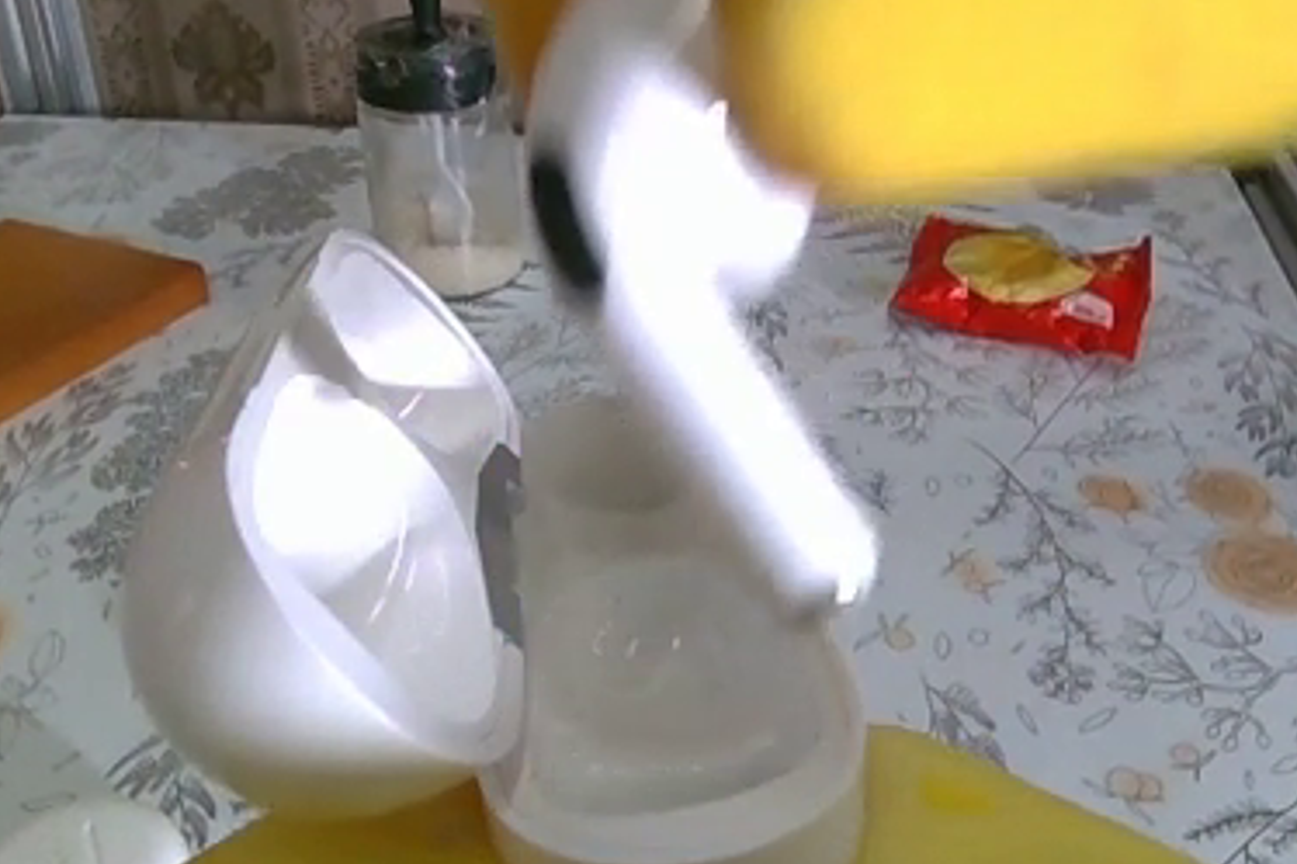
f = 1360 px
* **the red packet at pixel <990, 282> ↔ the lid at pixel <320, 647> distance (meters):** 0.50
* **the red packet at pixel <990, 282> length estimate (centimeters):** 10
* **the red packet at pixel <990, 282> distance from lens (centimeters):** 54
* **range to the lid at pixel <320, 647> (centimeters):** 6
